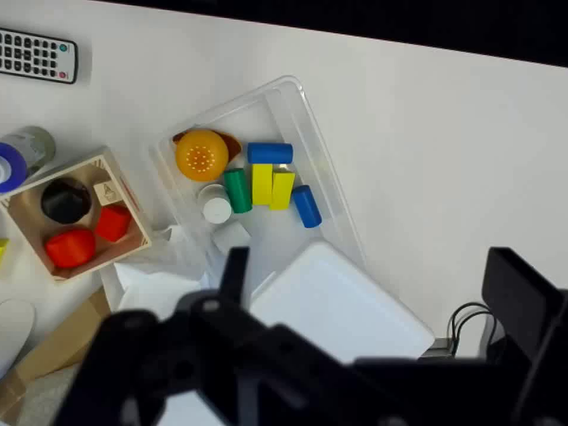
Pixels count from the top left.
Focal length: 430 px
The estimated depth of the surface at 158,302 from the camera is 55.7 cm.
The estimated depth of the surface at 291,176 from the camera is 60.0 cm.
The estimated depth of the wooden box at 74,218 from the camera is 55.1 cm.
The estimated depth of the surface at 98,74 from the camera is 53.7 cm.
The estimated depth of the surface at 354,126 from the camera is 62.7 cm.
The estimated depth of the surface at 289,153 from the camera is 59.4 cm.
